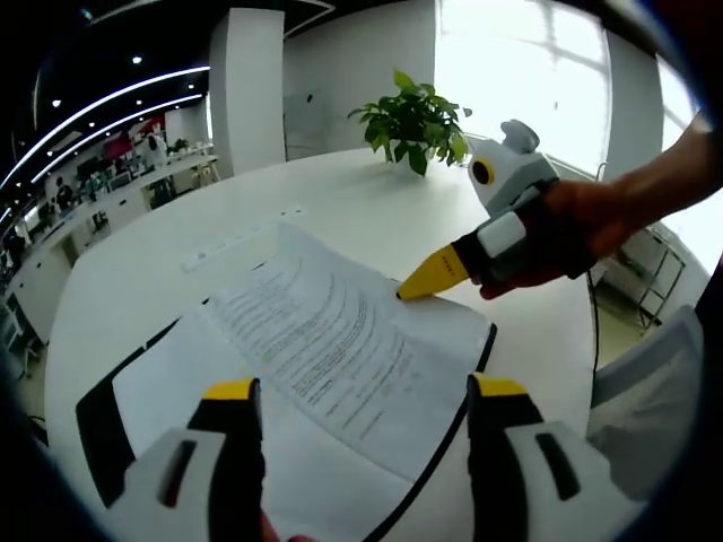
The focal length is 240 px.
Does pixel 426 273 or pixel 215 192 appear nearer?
pixel 426 273

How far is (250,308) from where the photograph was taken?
25.2 centimetres

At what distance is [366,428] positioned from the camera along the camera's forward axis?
155 millimetres

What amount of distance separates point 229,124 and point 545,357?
113.36 inches

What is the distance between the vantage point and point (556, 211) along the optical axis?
0.132m

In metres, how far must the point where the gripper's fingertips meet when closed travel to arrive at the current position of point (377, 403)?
0.076

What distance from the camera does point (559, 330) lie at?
9.12 inches

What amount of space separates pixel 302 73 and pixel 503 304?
360.6cm

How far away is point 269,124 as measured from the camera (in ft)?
7.397

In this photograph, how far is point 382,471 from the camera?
12.6cm

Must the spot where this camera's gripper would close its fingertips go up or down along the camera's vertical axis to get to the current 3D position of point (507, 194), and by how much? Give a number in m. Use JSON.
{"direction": "up", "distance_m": 0.124}

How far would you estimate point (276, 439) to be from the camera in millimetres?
142

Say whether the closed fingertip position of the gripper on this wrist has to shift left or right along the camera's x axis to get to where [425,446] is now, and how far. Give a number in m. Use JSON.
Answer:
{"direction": "right", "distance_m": 0.043}

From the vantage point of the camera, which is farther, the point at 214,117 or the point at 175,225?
the point at 214,117

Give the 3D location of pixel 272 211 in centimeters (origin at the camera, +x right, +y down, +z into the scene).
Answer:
(-20.7, -13.4, 50.0)

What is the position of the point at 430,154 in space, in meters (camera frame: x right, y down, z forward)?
(0.226, -0.396, 0.716)

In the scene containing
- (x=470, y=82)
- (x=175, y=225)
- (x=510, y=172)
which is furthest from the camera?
(x=470, y=82)

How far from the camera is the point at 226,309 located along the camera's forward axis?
0.247m

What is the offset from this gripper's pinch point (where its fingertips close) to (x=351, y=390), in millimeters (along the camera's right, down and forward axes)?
(-14, 42, 66)

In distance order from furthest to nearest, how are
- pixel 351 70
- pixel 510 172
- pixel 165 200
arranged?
pixel 165 200
pixel 351 70
pixel 510 172

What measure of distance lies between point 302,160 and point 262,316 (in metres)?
0.980

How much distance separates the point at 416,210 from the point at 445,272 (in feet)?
1.283

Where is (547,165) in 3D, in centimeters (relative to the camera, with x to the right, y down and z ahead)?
(15.5, -9.0, 14.2)

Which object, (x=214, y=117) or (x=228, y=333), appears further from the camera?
(x=214, y=117)

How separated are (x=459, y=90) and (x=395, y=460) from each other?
2566mm

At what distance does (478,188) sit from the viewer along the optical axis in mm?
199

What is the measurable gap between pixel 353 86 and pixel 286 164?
206.6cm
